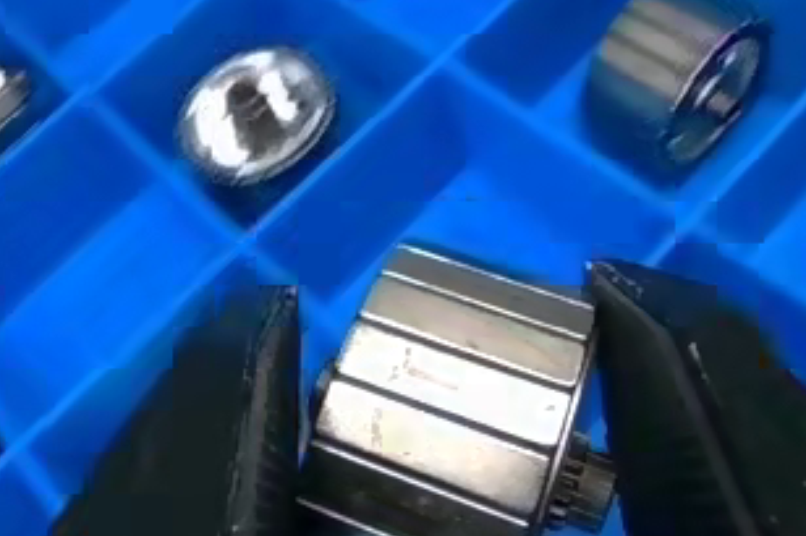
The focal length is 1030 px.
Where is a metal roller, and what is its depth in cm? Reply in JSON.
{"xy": [448, 458], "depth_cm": 8.8}
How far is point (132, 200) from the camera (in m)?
0.232
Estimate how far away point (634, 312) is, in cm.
8.8
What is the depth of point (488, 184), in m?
0.209
